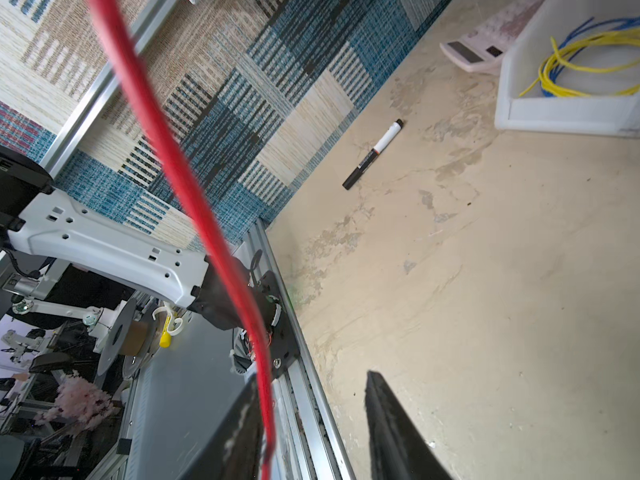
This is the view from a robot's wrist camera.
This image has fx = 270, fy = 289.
Tell me if pixel <401, 206> is nearer to the camera than 30 centimetres. Answer: No.
At what distance from the camera does pixel <623, 199> appear (cm)? Answer: Approx. 22.7 centimetres.
Which of pixel <366, 151> or pixel <619, 185> is the shorter distance from the camera? Answer: Pixel <619, 185>.
Along the optical axis, what's the offset from pixel <483, 152> to pixel <364, 201> (cm)? Answer: Approx. 11.5 centimetres.
camera to pixel <444, 125> distance pls
(Unit: cm) Answer: Approx. 41.1 centimetres.
